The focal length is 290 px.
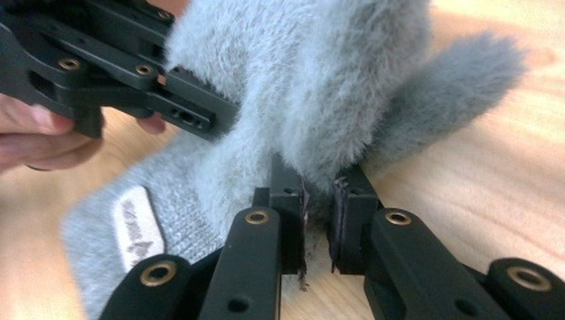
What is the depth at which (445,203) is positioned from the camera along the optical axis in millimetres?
137

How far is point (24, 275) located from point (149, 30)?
207 millimetres

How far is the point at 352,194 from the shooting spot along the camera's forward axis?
78mm

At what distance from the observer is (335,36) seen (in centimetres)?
7.2

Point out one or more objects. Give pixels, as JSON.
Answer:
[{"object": "small pale label", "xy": [139, 236]}]

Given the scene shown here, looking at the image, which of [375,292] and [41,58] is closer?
[375,292]

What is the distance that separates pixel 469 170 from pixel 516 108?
1.65 inches

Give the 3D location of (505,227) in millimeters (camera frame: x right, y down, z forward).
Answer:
(96, 29, 124)

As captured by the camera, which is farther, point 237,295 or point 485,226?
point 485,226

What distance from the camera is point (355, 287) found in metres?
0.134

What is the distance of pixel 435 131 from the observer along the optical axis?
9.4cm

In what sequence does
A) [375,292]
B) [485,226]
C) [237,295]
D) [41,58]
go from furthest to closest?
[485,226], [41,58], [375,292], [237,295]

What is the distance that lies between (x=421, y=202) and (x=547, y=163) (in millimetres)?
56

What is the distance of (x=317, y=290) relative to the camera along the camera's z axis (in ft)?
0.456

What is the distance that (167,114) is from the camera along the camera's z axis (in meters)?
0.111

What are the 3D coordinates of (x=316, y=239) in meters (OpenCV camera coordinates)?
(0.012, 0.027, 0.099)

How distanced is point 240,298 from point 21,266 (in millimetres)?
259

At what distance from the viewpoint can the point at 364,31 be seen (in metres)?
0.071
